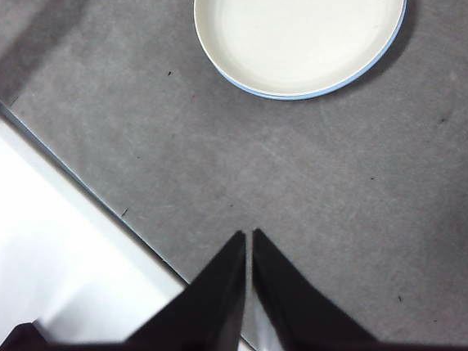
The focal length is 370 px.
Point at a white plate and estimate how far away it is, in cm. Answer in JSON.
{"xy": [290, 28], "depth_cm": 37.5}
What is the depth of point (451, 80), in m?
0.326
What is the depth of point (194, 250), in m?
0.347
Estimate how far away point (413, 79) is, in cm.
33.5
